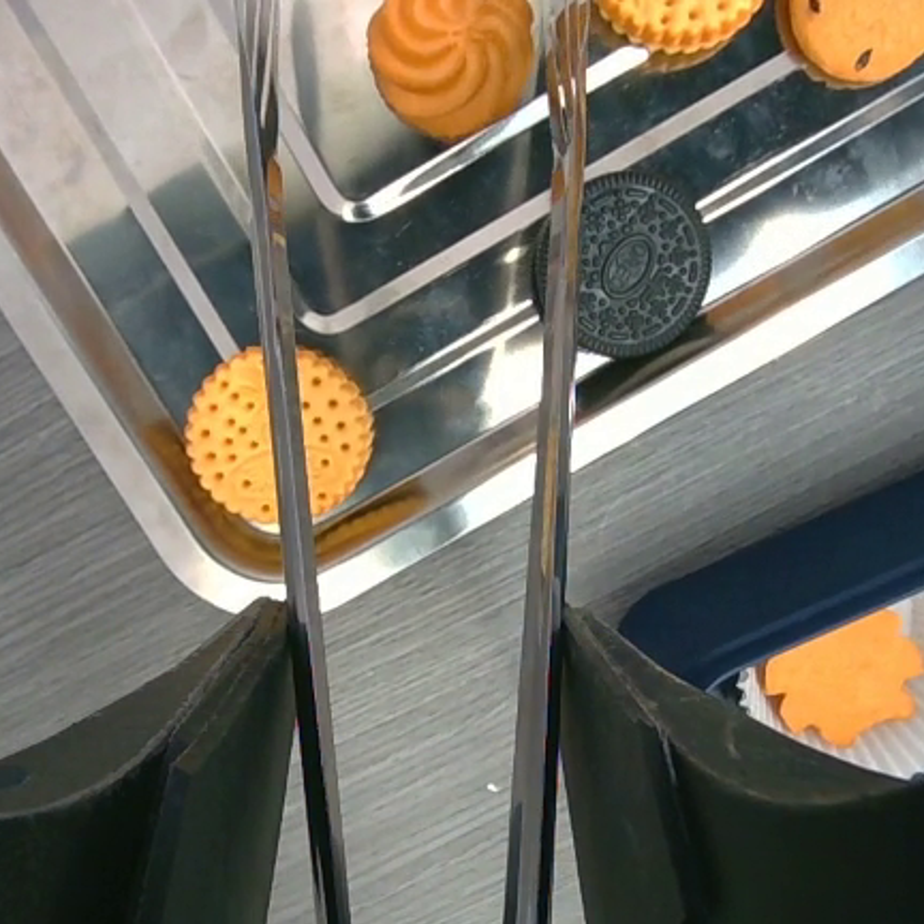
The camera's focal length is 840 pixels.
Sliding the tray located at column 67, row 129 over to the orange flower cookie located at column 837, row 685 would move it in the image in this vertical direction: down.
The correct sideways move for the gripper to avoid the orange flower cookie located at column 837, row 685 is to the left.
The side of the image the orange flower cookie located at column 837, row 685 must move toward to reach the tray located at column 67, row 129 is the left.
Horizontal move in the image needed to bring the orange swirl cookie located at column 452, row 63 to the orange flower cookie located at column 837, row 685: right.
The way the orange flower cookie located at column 837, row 685 must go, vertically in the frame, to land at the orange swirl cookie located at column 452, row 63 is up.
